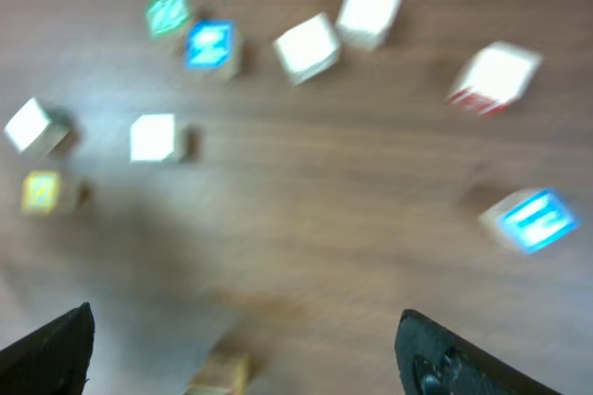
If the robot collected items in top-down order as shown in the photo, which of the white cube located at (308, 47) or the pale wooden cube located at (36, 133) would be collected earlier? the white cube
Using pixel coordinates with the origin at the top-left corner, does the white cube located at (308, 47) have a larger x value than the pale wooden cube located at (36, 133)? yes
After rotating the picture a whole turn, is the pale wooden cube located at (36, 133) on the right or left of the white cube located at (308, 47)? left
